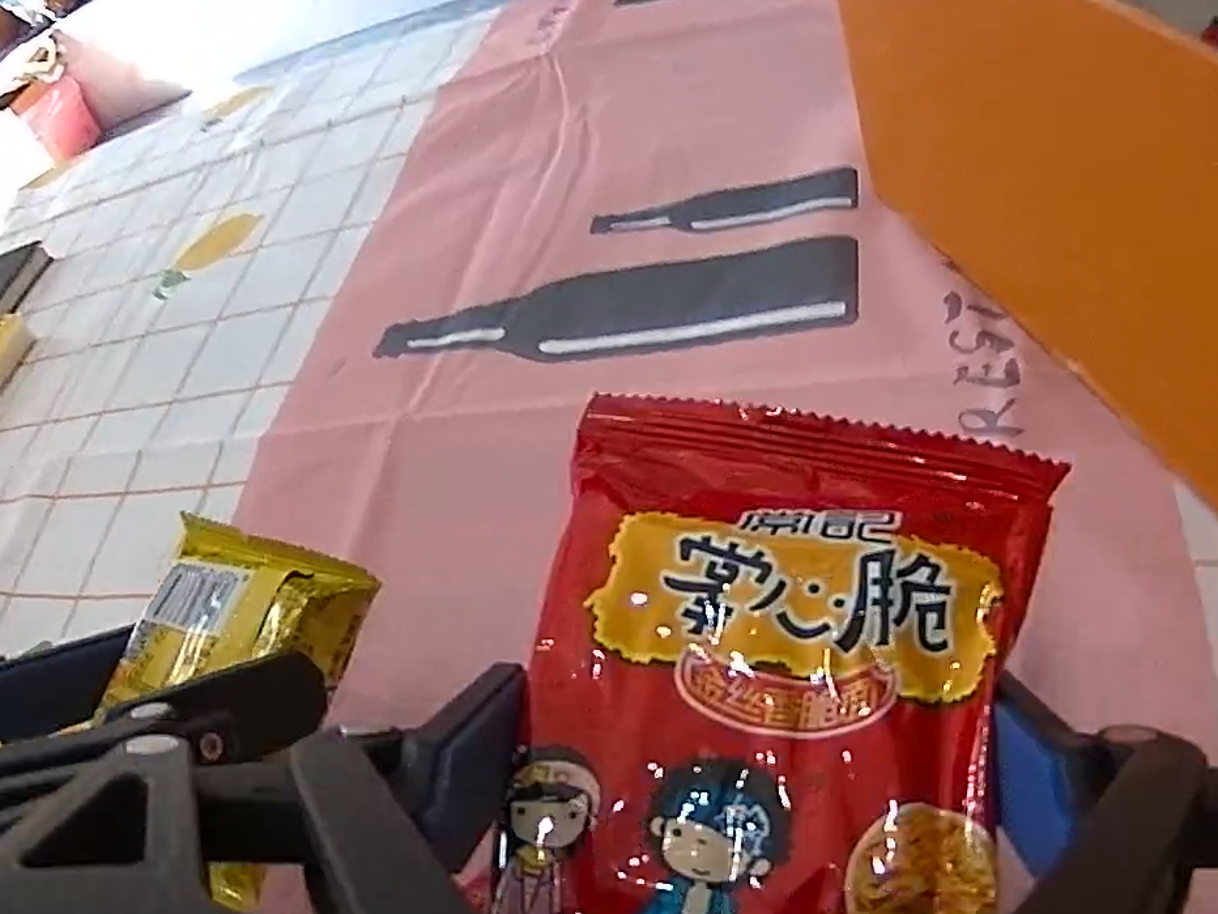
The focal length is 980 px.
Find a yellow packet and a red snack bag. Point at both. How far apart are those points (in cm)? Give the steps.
Yellow packet: pixel (230, 600), depth ≈ 18.5 cm
Red snack bag: pixel (782, 612), depth ≈ 13.2 cm
Gap across the image ≈ 11.5 cm
Depth gap = 18.5 − 13.2 = 5.3 cm
Straight-line distance = √(gap across the image² + depth gap²) = √(11.5² + 5.3²) = 12.7 cm
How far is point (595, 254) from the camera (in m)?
0.348
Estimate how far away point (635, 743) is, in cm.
12.3
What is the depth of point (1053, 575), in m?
0.226
